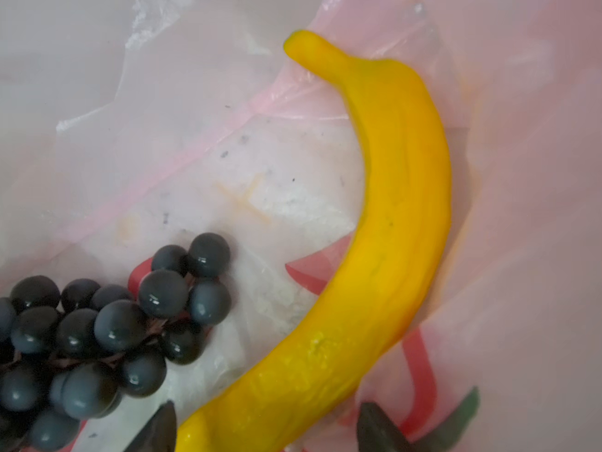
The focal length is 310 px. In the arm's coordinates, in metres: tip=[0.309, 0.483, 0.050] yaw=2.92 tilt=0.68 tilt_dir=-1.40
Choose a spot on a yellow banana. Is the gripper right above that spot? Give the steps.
Yellow banana: pixel (385, 238)
Spot straight below the gripper: (266, 418)
Offset right in the image: about 0.039 m
Offset up in the image: about 0.052 m
Image right, in the arm's axes = (cos(yaw), sin(yaw)) = (cos(2.92), sin(2.92)) = (-0.976, 0.220)
Image up, in the arm's axes = (-sin(yaw), cos(yaw)) = (-0.220, -0.976)
Move = offset right * image right + offset up * image up = 0.039 * (-0.976, 0.220) + 0.052 * (-0.220, -0.976) = (-0.050, -0.042) m
New position = tip + move = (0.309, 0.483) + (-0.050, -0.042) = (0.259, 0.441) m
Length of the move = sqrt((-0.050)^2 + (-0.042)^2) = 0.065 m
Lined up (within 0.02 m)? 0.065 >= 0.02, so no
